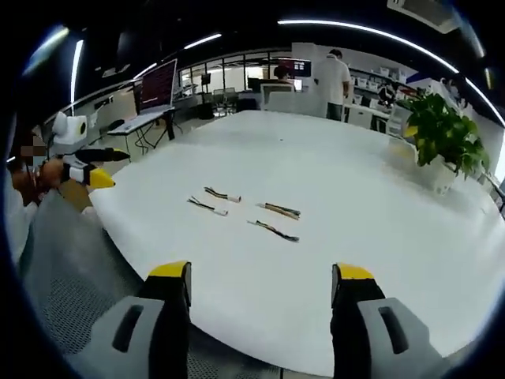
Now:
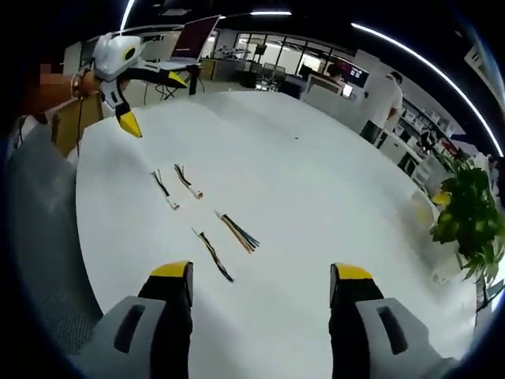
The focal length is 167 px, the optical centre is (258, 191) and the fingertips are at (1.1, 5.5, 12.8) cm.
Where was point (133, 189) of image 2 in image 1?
[180, 216]
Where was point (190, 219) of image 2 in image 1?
[242, 216]
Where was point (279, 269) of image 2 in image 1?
[324, 221]
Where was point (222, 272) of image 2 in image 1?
[285, 238]
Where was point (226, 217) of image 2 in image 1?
[268, 204]
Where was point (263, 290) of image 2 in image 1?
[321, 238]
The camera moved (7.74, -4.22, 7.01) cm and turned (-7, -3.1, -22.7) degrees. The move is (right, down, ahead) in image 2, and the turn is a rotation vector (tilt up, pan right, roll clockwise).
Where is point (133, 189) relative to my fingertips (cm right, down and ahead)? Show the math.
Match in image 1: (180, 216)
Lens distortion: too large to triangulate
Depth ≈ 22.8 cm
Right of the camera ≈ -21.4 cm
Down from the camera ≈ -0.4 cm
From the fingertips = (right, down, depth) - fingertips = (-21.4, -0.4, 22.8) - (1.1, 5.5, 12.8) = (-22.5, -5.9, 10.0) cm
Would the fingertips close on that exact spot? no
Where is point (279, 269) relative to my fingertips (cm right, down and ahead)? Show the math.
Match in image 1: (324, 221)
Lens distortion: too large to triangulate
Depth ≈ 20.4 cm
Right of the camera ≈ 2.8 cm
Down from the camera ≈ 10.4 cm
From the fingertips = (right, down, depth) - fingertips = (2.8, 10.4, 20.4) - (1.1, 5.5, 12.8) = (1.7, 4.9, 7.6) cm
Would the fingertips close on that exact spot? no
